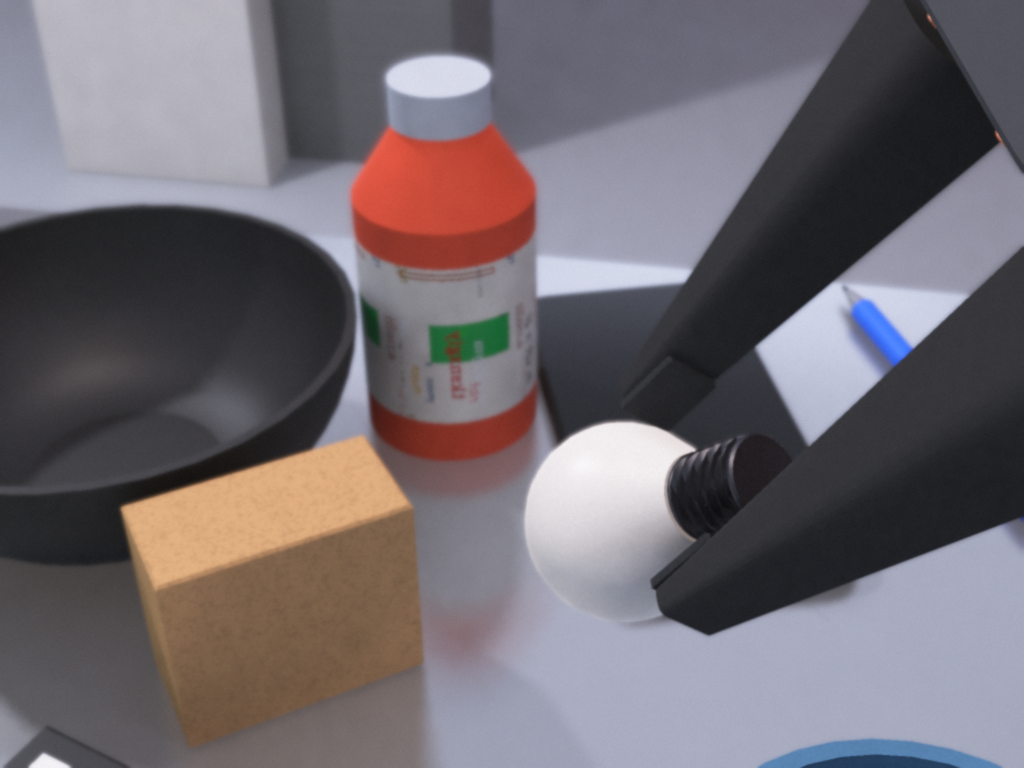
**Question:** How far are the bulb at pixel (635, 510) and the bowl at pixel (155, 364) from each other?
**Answer:** 26.5 cm

**Question:** Can you tell how far the bowl at pixel (155, 364) is from the camera?
**Answer:** 47.3 cm

**Question:** Where along the depth axis is the bulb at pixel (635, 510), counting from the camera?
**Answer:** 25.0 cm

